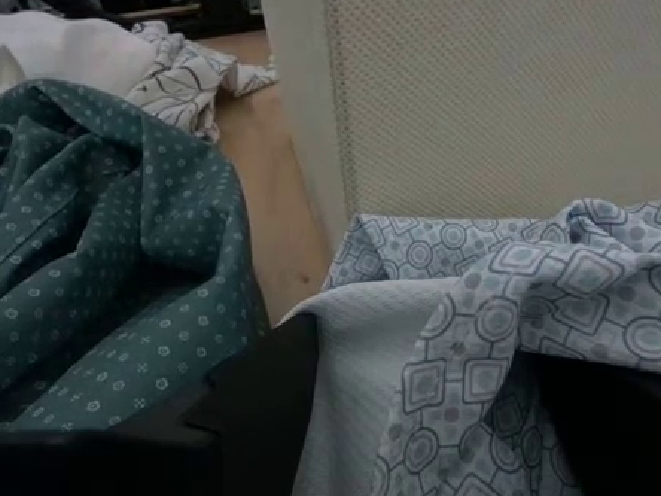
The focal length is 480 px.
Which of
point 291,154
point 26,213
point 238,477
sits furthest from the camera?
point 291,154

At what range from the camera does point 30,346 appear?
0.176 meters

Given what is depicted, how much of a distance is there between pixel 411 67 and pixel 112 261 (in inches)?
5.74

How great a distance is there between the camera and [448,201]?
0.190 metres

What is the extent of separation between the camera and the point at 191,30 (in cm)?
63.8

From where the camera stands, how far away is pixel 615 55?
0.158 metres

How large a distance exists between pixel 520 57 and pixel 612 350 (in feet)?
0.394

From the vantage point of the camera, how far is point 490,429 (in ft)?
0.270

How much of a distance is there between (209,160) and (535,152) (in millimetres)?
160

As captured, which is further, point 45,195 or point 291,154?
point 291,154

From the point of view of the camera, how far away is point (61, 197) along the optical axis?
22.8 centimetres

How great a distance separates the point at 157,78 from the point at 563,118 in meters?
0.337

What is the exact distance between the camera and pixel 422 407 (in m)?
0.073

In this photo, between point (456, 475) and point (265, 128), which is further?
point (265, 128)

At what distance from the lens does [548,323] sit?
74 millimetres

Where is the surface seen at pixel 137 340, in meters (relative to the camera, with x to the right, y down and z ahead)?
(-0.065, 0.032, 0.171)

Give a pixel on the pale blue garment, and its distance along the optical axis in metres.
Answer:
(615, 307), 0.069 metres

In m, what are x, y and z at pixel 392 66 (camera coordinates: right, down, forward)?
(0.020, -0.058, 0.153)
